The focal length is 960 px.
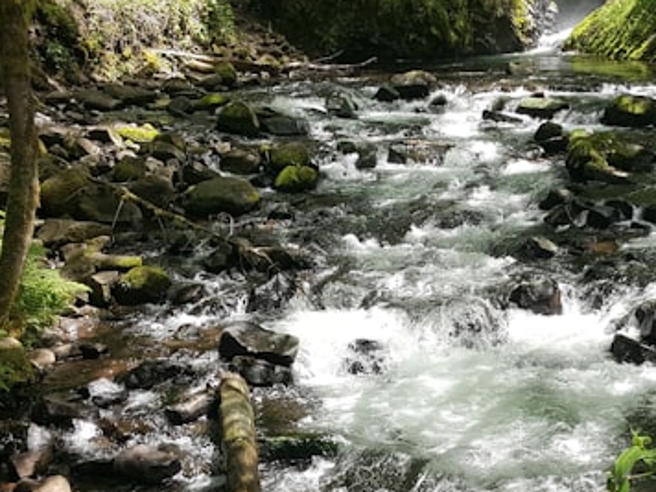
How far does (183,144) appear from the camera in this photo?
1482 centimetres

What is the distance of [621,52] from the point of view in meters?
22.8

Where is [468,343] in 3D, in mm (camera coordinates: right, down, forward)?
(1325, 920, 9025)

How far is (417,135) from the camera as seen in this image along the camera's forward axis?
1616 centimetres

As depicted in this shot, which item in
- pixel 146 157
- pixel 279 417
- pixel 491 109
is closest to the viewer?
pixel 279 417

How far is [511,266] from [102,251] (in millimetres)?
4464

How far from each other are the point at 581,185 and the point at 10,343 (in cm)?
742

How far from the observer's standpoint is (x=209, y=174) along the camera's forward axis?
13.5 meters

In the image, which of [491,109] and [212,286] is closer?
[212,286]

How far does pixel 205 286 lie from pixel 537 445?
15.0 feet

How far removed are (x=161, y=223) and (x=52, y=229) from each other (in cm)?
126

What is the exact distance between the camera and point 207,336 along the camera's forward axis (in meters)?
9.50

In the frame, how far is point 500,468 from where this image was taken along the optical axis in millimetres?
6808

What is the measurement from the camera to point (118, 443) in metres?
7.70

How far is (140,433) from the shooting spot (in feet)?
25.6

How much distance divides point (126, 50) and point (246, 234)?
865 centimetres

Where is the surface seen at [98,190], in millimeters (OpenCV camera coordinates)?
(-2586, -634, 12408)

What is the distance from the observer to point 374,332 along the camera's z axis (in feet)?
30.6

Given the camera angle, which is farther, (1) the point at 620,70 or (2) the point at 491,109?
(1) the point at 620,70

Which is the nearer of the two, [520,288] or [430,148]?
[520,288]

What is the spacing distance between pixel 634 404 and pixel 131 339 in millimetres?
4697

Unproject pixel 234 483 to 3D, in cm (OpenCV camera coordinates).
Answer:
(-57, 154, 649)

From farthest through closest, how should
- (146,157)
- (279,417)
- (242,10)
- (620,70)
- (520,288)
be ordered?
(242,10) → (620,70) → (146,157) → (520,288) → (279,417)
